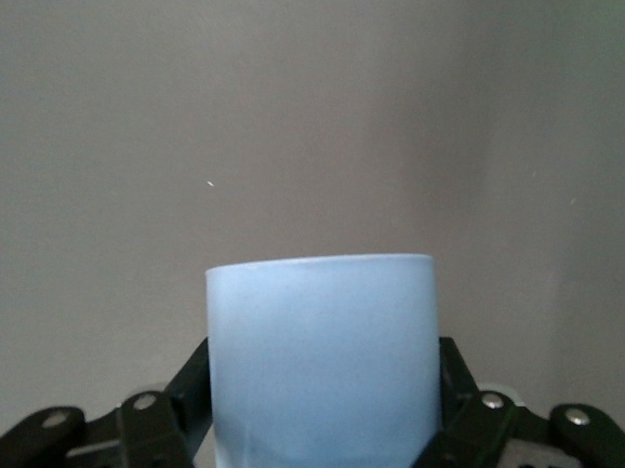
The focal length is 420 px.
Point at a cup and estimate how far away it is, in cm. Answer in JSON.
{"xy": [326, 351], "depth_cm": 10.4}
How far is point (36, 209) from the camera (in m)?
0.366
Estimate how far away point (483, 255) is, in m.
0.400
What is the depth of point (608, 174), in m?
0.405
